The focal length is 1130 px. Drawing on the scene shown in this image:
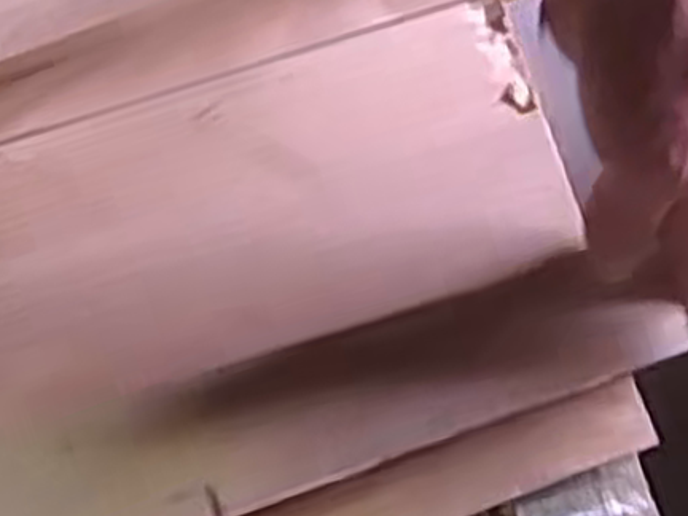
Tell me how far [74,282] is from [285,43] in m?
0.140

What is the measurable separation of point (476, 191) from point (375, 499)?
0.454ft

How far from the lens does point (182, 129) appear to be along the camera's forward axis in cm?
49.9

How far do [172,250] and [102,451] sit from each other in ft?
0.329

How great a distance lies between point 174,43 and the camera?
499mm

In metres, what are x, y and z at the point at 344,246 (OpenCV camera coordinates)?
(0.000, -0.005, 0.494)

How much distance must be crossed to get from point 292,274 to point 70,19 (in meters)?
0.145

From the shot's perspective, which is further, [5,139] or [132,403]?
[5,139]

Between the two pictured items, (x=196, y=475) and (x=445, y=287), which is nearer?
(x=196, y=475)

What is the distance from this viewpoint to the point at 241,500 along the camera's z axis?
431mm

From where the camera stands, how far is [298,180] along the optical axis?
499 mm

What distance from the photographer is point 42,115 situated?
19.45 inches

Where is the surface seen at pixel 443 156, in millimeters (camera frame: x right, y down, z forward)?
(43, -44, 500)

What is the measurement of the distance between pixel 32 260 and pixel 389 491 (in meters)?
0.183

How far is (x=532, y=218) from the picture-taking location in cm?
49.0

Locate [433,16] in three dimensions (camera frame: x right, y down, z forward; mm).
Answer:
(39, -106, 510)

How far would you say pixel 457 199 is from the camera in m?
0.496

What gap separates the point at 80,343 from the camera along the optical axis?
0.483 m

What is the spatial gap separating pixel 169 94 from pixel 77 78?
41 mm

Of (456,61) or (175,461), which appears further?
(456,61)

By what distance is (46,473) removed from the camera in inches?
16.90
